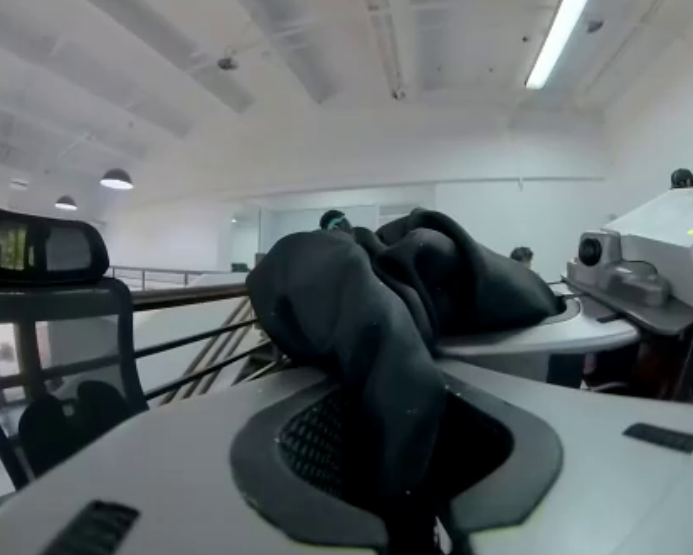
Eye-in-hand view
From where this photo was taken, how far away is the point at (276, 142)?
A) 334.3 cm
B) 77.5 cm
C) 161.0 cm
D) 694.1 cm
A) 334.3 cm
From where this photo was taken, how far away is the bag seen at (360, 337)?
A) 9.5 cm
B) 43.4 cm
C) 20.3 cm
A) 9.5 cm
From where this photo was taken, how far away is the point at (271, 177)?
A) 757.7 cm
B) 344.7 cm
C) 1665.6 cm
B) 344.7 cm
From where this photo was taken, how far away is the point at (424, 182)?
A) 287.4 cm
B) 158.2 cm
A) 287.4 cm
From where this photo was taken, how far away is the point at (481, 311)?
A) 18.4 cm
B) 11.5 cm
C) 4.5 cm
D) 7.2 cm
B) 11.5 cm
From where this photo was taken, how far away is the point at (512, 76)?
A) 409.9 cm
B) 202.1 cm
B) 202.1 cm
